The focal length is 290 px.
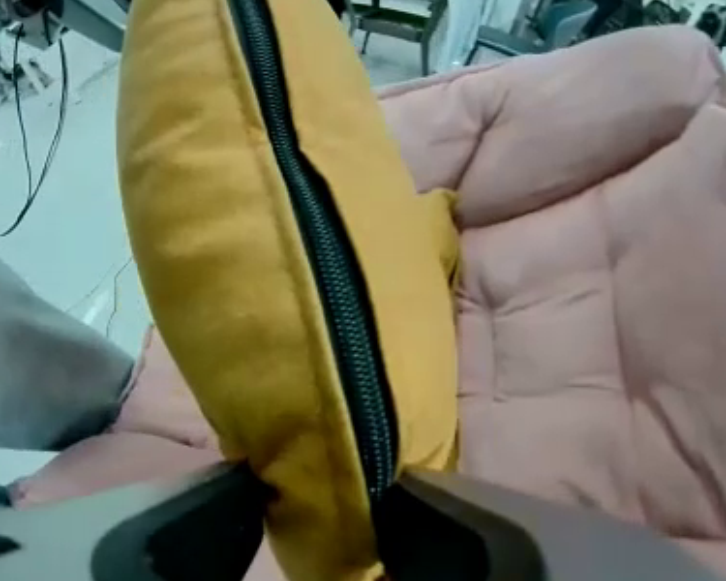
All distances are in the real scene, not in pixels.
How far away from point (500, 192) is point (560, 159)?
80 mm

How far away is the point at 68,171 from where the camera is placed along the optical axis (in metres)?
1.070

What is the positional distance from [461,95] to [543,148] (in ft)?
0.371

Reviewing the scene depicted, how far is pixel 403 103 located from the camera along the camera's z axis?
0.348 meters

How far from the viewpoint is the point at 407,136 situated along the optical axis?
0.348 metres

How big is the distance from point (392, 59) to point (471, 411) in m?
2.230

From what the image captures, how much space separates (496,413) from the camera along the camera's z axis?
0.265 m

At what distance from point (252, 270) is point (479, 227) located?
0.374m

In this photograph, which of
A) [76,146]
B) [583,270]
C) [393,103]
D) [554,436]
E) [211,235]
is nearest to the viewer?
[211,235]

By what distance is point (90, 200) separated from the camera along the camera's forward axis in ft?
3.284

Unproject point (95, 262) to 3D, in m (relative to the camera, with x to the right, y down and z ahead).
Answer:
(-1.032, -0.140, 0.874)

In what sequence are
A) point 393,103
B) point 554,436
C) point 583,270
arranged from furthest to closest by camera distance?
point 393,103, point 583,270, point 554,436

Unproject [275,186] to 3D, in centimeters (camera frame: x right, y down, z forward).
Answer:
(-2.4, -3.0, 8.1)

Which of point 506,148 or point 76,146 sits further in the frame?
point 76,146

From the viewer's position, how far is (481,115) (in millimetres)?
325

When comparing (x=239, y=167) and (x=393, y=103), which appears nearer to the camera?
(x=239, y=167)

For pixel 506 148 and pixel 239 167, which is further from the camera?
pixel 506 148

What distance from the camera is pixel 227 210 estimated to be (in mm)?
79

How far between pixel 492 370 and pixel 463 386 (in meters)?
0.035

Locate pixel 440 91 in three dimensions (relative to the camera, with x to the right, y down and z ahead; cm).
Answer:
(10.1, -24.9, 33.6)

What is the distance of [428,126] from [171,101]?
33.2 cm

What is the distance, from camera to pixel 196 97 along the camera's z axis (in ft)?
0.253

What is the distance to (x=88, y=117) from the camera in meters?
1.294
